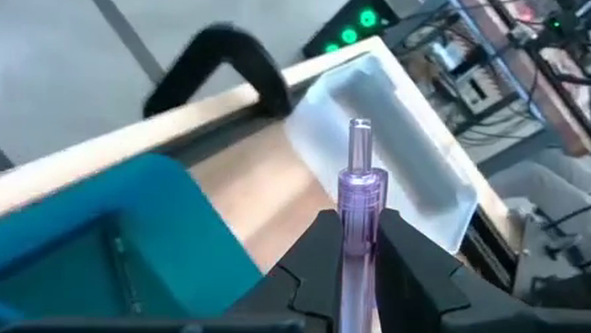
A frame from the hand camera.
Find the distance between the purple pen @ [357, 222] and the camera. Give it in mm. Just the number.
108
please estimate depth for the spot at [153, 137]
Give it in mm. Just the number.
293
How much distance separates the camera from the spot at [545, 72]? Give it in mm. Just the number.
1287
